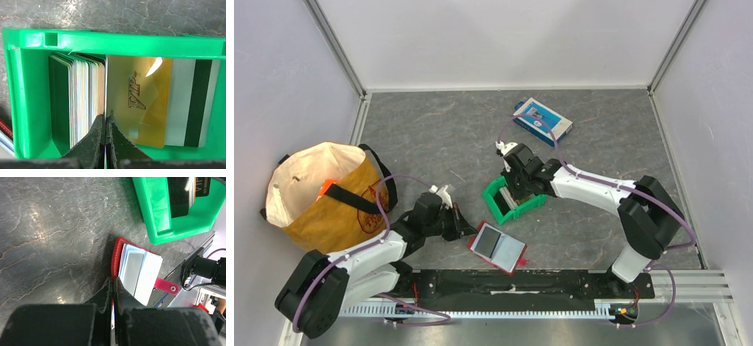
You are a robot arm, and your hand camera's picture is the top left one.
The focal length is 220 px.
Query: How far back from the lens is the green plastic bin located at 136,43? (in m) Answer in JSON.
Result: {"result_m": 0.113}
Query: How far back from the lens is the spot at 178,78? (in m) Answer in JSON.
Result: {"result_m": 0.186}
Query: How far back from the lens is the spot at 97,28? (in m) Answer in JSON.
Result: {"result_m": 0.186}
